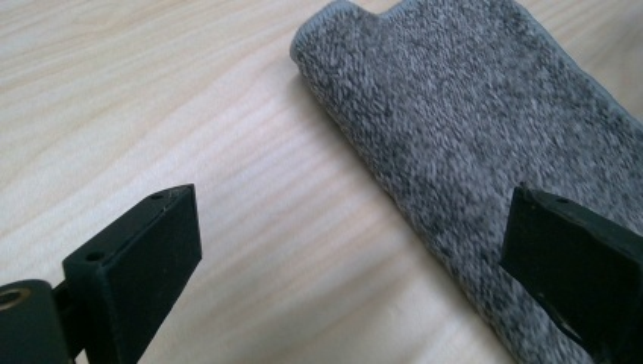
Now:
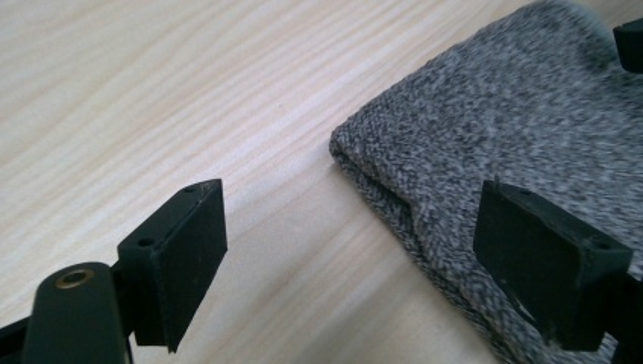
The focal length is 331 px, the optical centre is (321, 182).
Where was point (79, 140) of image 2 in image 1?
[144, 182]
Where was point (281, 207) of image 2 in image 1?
[380, 286]
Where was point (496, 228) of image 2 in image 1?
on the gripper
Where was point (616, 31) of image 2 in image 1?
moved
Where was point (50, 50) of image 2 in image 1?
[104, 61]
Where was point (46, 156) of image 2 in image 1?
[104, 199]
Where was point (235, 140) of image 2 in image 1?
[327, 201]
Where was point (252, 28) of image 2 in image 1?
hidden
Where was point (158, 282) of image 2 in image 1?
on the gripper
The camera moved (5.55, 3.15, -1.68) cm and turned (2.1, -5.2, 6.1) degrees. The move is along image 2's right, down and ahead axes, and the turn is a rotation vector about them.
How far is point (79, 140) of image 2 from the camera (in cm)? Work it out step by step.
Same point in image 1: (144, 182)
Lens distortion: small
Corrected for the turn = (144, 182) rotated by (-2.1, 5.2, -6.1) degrees = (182, 210)
Shift in x = 182 - 79 = 103 px
Pixels from centre = 182 - 321 = -139 px
Depth = (focal length * move right - pixels from centre * move ahead) / shift = (331 * 5.55 - (-139) * (-1.68)) / 103 = (1837.05 - 233.52) / 103 = 1603.53 / 103 = 15.6 cm
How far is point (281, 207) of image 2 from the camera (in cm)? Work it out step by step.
Same point in image 1: (380, 286)
Lens distortion: small
Corrected for the turn = (380, 286) rotated by (-2.1, 5.2, -6.1) degrees = (424, 293)
Shift in x = 424 - 281 = 143 px
Pixels from centre = 424 - 321 = 103 px
Depth = (focal length * move right - pixels from centre * move ahead) / shift = (331 * 5.55 - 103 * (-1.68)) / 143 = (1837.05 - (-173.04)) / 143 = 2010.09 / 143 = 14.1 cm
